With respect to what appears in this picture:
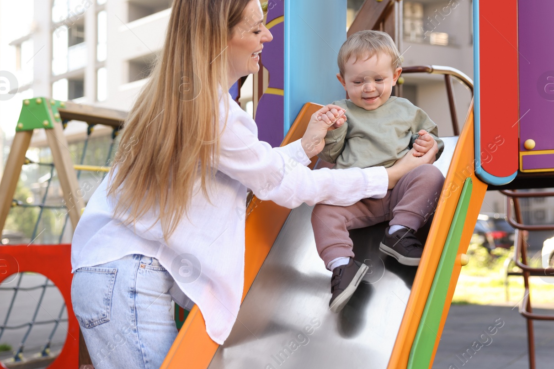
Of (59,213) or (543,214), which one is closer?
(59,213)

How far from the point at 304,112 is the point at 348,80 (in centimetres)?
26

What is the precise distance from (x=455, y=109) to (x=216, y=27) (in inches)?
101

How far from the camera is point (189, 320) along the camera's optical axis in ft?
5.02

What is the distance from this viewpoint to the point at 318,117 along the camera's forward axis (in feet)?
6.72

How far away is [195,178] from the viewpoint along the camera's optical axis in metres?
1.43

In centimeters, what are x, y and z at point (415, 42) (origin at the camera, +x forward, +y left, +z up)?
(1608, -361, 370)

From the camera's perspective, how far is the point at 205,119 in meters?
1.40

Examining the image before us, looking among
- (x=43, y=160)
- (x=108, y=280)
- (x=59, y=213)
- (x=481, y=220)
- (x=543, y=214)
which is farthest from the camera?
(x=43, y=160)

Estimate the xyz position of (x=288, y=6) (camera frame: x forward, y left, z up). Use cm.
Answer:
(248, -5, 71)

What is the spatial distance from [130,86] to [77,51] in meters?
4.06

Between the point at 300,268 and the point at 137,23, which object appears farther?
the point at 137,23

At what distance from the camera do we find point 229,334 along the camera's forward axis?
1.80m

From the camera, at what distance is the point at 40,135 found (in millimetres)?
24353

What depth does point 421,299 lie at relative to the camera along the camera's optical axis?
1.62 m

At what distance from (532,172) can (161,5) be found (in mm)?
19046

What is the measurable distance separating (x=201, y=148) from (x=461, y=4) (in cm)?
1701

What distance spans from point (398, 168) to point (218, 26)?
0.84 metres

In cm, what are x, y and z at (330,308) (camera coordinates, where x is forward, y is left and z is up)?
(187, -16, -38)

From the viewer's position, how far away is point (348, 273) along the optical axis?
186 centimetres

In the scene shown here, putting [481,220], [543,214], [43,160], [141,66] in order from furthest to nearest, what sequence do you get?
[43,160] > [141,66] > [543,214] > [481,220]

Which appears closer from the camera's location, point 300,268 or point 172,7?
point 172,7

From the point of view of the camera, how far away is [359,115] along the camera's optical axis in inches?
87.2
